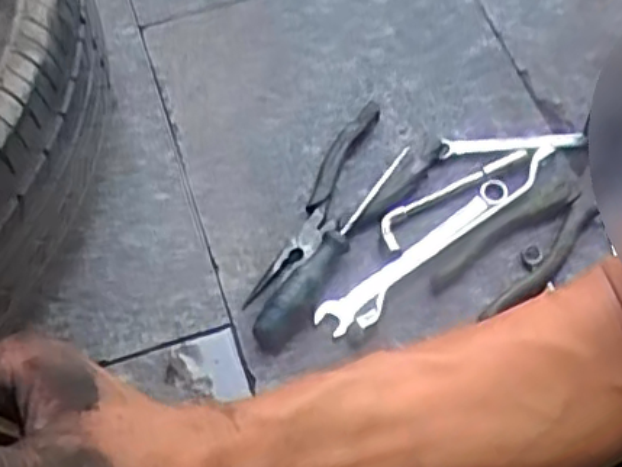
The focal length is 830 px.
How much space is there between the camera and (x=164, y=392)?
59.7 cm

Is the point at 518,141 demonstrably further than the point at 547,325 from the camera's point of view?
Yes

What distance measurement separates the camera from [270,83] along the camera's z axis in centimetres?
71.2

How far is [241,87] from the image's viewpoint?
71.7cm

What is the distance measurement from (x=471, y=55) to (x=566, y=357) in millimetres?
395

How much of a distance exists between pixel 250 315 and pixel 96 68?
0.215m

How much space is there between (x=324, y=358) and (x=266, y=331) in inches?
2.03

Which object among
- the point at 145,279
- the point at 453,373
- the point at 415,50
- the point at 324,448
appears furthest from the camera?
the point at 415,50

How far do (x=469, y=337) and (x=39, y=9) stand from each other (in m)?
0.344

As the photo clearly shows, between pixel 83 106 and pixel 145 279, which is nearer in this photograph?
pixel 83 106

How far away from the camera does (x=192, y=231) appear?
64.5 cm

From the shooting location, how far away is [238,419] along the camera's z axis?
315 millimetres

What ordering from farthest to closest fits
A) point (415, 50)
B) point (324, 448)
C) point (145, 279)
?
point (415, 50)
point (145, 279)
point (324, 448)

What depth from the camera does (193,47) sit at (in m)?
0.728

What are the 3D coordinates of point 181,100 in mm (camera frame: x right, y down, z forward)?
(-109, -113, 705)

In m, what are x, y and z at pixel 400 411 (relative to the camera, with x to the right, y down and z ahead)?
(0.038, 0.075, 0.349)

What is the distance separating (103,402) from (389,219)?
0.383m

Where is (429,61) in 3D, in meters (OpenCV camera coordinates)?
(0.103, -0.149, 0.712)

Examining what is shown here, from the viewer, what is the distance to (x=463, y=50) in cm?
71.7

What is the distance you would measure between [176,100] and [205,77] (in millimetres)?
34

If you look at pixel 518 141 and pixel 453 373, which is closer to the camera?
pixel 453 373

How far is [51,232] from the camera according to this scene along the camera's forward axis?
574 millimetres

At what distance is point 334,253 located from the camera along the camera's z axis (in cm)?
60.7
